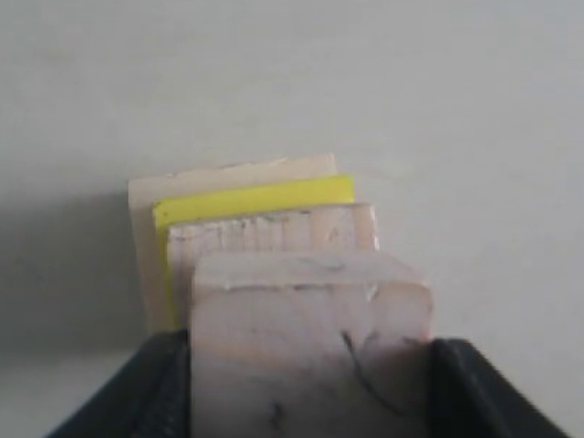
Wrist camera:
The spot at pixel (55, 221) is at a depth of 13 inches.
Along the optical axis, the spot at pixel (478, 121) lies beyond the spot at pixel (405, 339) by 10 inches.
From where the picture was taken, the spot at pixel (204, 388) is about 4 inches away.
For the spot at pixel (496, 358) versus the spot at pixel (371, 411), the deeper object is the spot at pixel (496, 358).
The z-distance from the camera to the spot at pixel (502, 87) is 14 inches.
